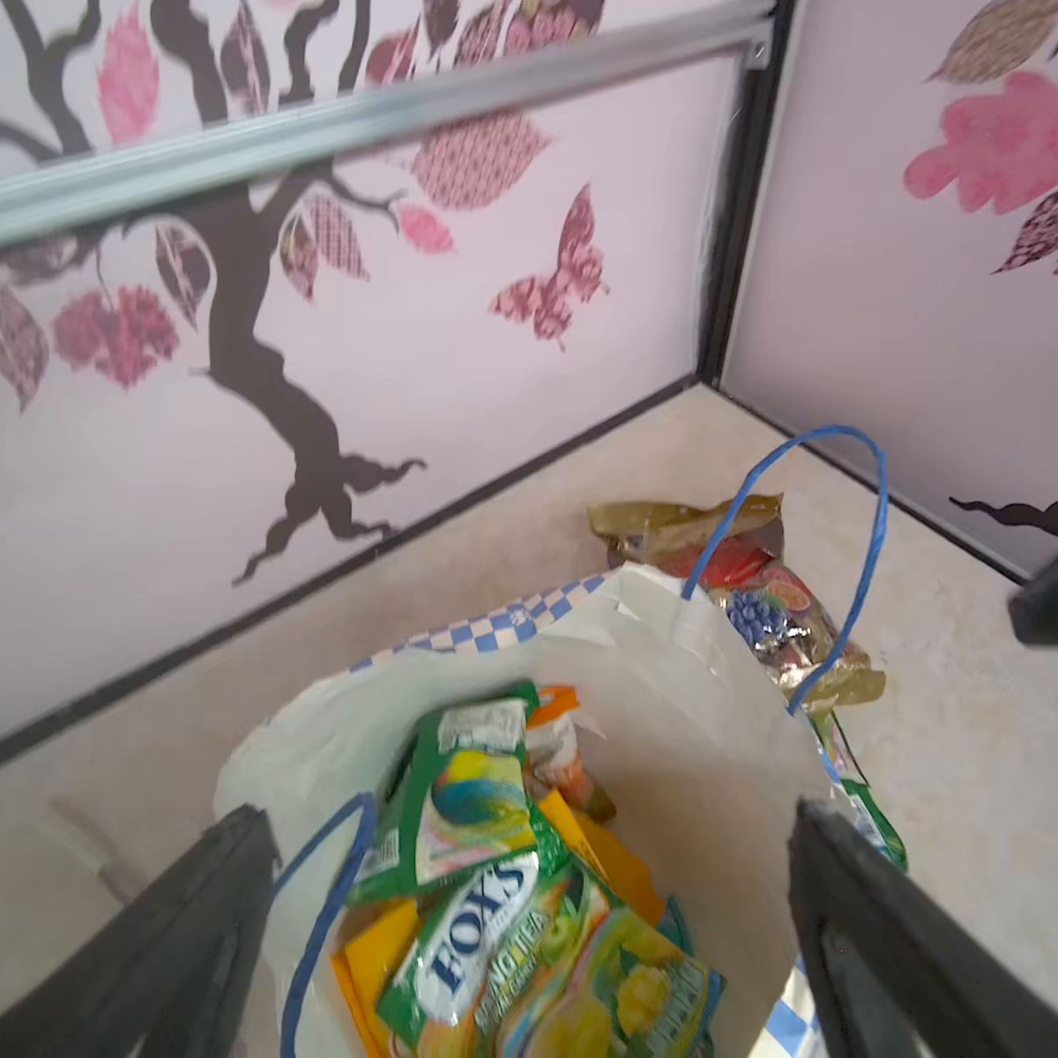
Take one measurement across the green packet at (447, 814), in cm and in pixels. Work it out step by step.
Real size ≈ 10.2 cm
Opposite edges: (418, 723), (466, 870)
Apparent size = sqrt((466 - 418)^2 + (870 - 723)^2) = 155 px
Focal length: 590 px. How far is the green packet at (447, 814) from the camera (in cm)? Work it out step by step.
Depth = focal length * real size / apparent size = 590 * 10.2 / 155 = 38.8 cm
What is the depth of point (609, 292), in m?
0.78
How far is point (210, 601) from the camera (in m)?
0.66
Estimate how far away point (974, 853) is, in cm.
46.5
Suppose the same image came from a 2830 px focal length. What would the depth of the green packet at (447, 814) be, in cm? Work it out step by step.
Depth = focal length * real size / apparent size = 2830 * 10.2 / 155 = 186.2 cm
